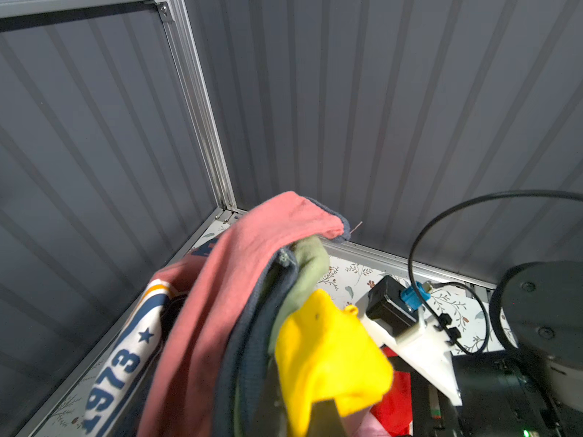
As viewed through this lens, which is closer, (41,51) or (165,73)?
(41,51)

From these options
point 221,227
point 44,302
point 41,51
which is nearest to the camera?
point 41,51

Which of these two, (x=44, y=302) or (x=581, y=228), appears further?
(x=581, y=228)

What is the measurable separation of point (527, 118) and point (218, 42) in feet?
1.687

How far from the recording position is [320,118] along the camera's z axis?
1.531ft

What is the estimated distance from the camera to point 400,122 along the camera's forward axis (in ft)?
1.357

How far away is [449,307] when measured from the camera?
0.470m

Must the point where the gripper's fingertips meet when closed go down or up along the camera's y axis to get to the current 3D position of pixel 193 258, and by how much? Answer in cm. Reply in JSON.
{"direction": "up", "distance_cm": 2.9}

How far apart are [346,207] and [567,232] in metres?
0.387

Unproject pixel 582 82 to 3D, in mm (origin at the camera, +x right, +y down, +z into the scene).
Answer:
(363, -159, 301)

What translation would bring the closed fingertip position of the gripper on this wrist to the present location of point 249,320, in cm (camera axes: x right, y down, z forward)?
(-1.7, -1.2, 0.6)

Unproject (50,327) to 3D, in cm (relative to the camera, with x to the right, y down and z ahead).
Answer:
(-38.7, 16.4, 39.7)

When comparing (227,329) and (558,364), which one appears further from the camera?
(558,364)

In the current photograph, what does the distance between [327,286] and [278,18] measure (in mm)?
461

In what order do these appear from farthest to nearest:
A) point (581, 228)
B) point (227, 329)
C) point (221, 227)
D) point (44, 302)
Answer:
point (221, 227), point (581, 228), point (44, 302), point (227, 329)

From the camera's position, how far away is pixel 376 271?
21.04 inches

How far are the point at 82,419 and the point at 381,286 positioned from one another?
500 mm

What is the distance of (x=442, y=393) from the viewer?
0.254ft

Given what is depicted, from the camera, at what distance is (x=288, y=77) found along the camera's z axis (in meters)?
0.443

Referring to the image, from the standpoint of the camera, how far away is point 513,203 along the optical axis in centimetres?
42.7

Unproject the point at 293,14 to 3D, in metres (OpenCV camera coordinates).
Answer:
(0.003, -0.295, 0.380)

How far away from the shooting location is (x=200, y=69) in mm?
506

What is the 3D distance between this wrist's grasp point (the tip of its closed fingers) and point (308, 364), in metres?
0.026

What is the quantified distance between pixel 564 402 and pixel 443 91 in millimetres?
362

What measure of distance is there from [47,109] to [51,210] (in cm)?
13.1

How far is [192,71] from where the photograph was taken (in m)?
0.498

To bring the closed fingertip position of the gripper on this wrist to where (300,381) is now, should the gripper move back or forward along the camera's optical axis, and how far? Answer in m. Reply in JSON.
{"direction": "back", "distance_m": 0.025}
